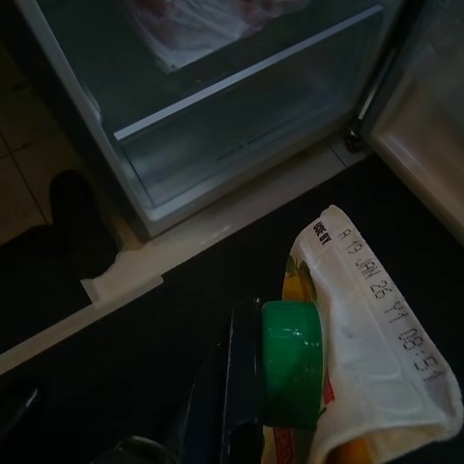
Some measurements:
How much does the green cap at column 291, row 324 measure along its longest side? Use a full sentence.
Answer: The span of the green cap at column 291, row 324 along its longest direction is 0.026 meters.
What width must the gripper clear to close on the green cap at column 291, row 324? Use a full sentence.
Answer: The span of the green cap at column 291, row 324 from edge to edge is 0.012 meters.
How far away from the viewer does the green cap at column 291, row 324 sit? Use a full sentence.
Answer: The green cap at column 291, row 324 appears at a camera distance of 0.086 meters.
